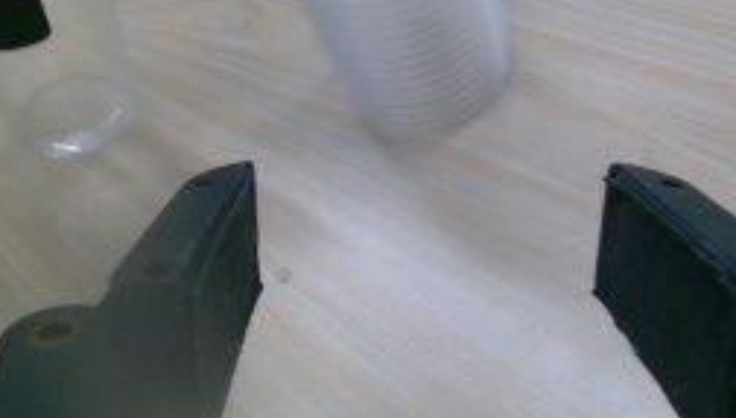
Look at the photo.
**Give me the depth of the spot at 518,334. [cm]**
19.4 cm

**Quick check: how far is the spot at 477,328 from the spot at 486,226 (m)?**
0.037 m

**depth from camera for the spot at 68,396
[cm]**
5.7 cm

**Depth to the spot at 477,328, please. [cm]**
19.9 cm

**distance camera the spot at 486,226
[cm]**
21.8 cm

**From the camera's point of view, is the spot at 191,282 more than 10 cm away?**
No

